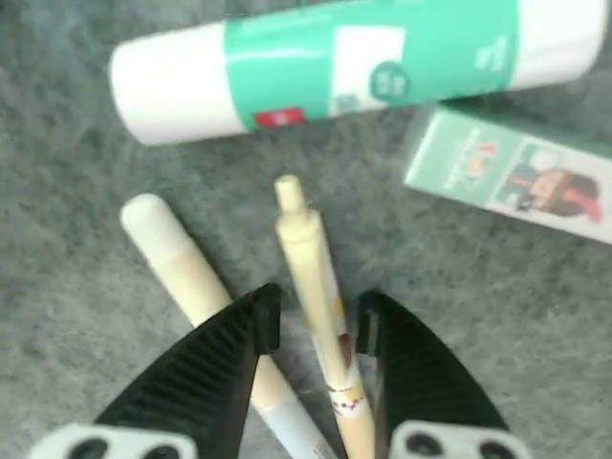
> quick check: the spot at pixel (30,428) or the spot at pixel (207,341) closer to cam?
It looks like the spot at pixel (207,341) is nearer.
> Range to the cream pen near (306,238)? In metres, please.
I'd estimate 0.097 m.
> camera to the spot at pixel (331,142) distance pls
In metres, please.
0.094 m.
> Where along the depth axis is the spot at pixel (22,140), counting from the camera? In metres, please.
I'd estimate 0.099 m.
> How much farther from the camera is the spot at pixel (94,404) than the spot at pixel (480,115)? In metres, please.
About 0.069 m.
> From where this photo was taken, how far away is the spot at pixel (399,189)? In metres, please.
Somewhere near 0.099 m.
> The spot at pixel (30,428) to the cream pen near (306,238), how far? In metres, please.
That's roughly 0.137 m.
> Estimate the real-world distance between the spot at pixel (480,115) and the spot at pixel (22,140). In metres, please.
Around 0.099 m, point to point.
